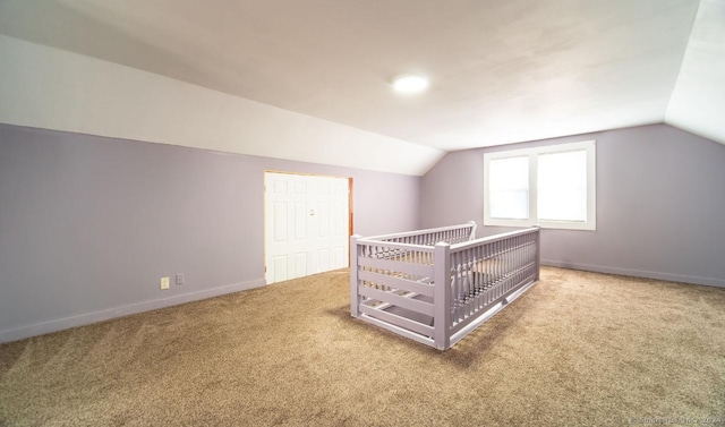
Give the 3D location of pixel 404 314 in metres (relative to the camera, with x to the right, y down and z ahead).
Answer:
(0.49, 1.17, 3.38)

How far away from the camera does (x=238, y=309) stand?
10.6 ft

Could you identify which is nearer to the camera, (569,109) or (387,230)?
(569,109)

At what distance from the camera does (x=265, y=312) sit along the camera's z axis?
3156 mm

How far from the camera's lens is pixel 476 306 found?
2727 millimetres

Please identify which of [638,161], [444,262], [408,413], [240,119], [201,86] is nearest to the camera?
[408,413]

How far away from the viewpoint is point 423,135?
16.0 ft

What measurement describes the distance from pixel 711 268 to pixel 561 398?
4.14 m

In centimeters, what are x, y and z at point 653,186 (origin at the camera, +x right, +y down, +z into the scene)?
(425, -40, 426)

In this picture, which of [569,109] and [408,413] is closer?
[408,413]

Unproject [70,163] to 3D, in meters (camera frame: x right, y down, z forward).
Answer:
(-2.75, -0.47, 2.75)

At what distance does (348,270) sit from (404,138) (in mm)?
2516

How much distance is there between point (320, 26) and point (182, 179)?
2.56 meters

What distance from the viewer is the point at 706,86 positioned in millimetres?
2559

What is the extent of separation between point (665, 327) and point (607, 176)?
2.79 m

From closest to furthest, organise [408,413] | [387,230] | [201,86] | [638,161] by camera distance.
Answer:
[408,413], [201,86], [638,161], [387,230]

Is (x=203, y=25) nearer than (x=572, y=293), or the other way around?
(x=203, y=25)

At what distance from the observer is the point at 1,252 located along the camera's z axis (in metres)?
2.45

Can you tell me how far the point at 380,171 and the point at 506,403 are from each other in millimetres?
4685

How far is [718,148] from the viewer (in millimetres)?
3807

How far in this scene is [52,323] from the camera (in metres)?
2.66

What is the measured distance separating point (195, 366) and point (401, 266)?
174cm

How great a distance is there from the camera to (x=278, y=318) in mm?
2961
